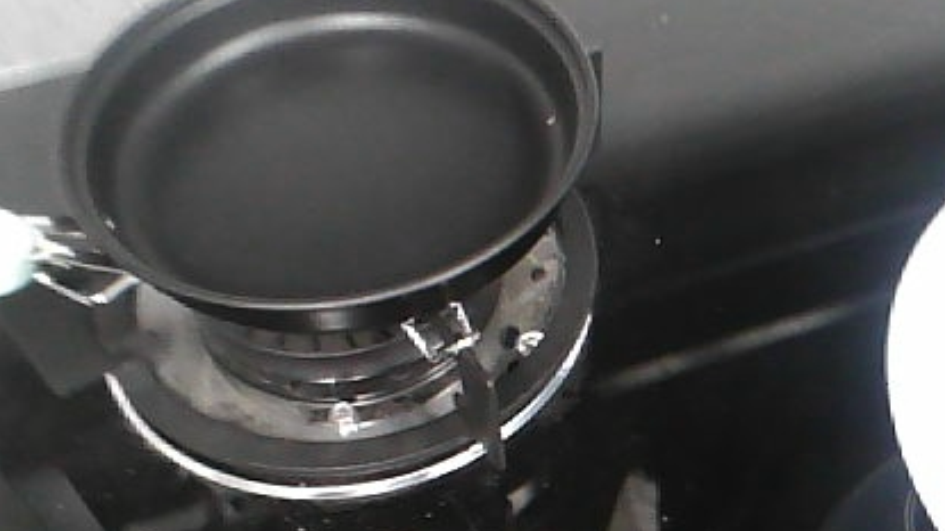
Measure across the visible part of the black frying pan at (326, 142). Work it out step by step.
Real span ≈ 16.4 cm
Edges: (67, 164), (597, 116)
Span in pixels = sqrt((597 - 67)^2 + (164 - 116)^2) = 532 px
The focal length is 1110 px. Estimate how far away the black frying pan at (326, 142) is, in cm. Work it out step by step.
Distance = focal length * real span / span in pixels = 1110 * 16.4 / 532 = 34.2 cm
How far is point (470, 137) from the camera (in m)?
0.379
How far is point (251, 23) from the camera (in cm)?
40.4
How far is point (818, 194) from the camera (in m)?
0.449
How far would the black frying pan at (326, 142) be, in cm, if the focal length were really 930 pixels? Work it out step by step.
Distance = focal length * real span / span in pixels = 930 * 16.4 / 532 = 28.7 cm
